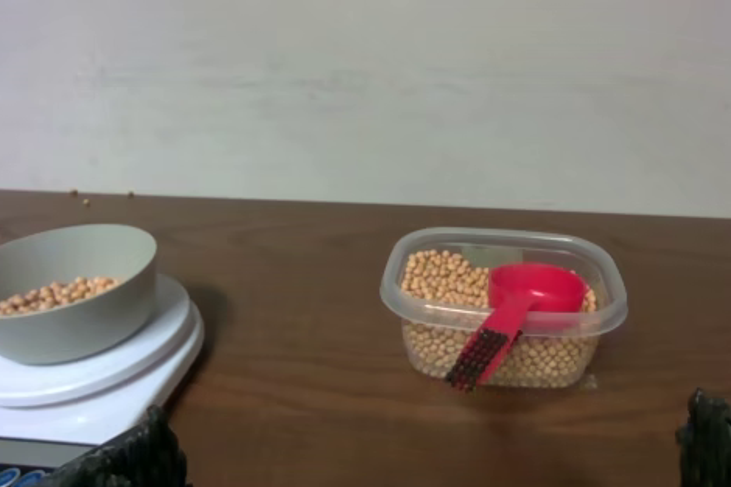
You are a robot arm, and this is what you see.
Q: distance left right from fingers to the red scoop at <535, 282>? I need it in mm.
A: That's 80 mm to the right.
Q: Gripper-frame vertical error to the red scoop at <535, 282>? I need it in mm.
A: It's 82 mm down in the gripper's frame.
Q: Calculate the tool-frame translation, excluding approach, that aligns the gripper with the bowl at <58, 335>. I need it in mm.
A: The sideways and vertical offset from the gripper's axis to the bowl at <58, 335> is 210 mm to the left and 79 mm down.
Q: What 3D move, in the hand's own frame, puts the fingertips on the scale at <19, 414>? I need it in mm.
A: Move the gripper 237 mm to the left, 124 mm down and 160 mm forward.
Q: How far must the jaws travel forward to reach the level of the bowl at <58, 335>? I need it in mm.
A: About 174 mm.
